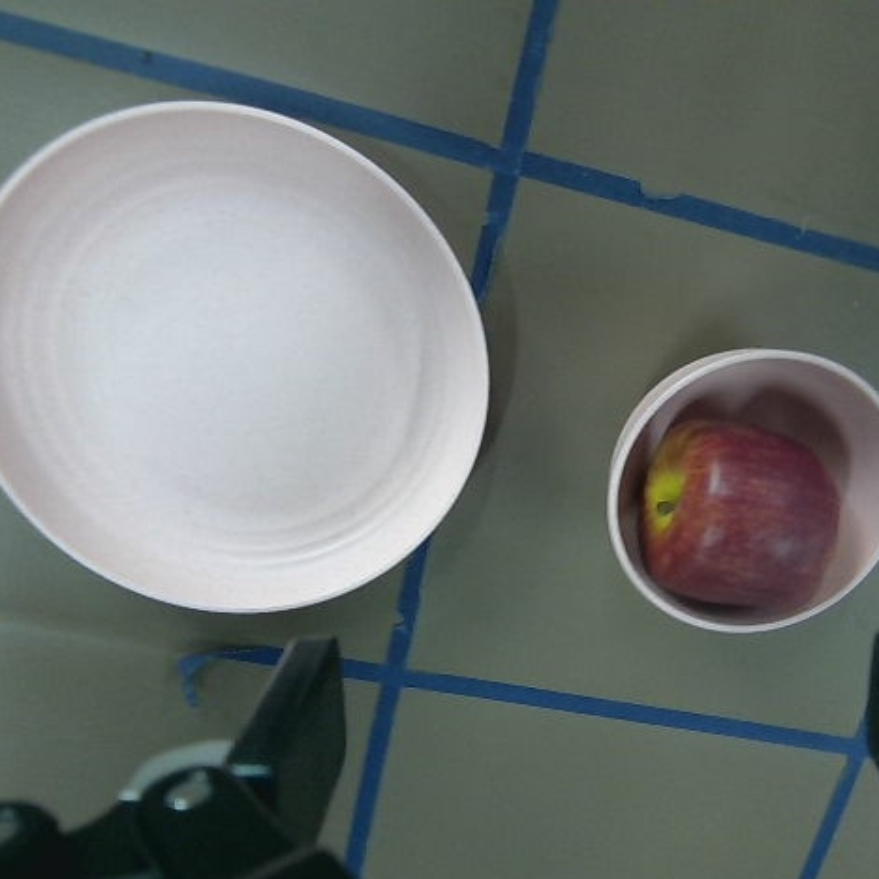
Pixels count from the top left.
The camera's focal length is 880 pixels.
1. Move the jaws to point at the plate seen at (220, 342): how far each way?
14.5 centimeters to the left; 3.9 centimeters up
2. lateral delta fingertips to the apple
6.0 centimeters to the right
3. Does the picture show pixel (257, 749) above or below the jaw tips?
below
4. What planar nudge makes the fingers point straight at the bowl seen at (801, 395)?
9.2 centimeters to the right; 1.7 centimeters up
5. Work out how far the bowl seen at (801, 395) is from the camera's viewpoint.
36.5 centimeters
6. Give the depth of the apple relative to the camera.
33.1 centimeters
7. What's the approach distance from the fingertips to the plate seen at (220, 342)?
20.6 centimeters
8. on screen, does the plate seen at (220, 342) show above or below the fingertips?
above
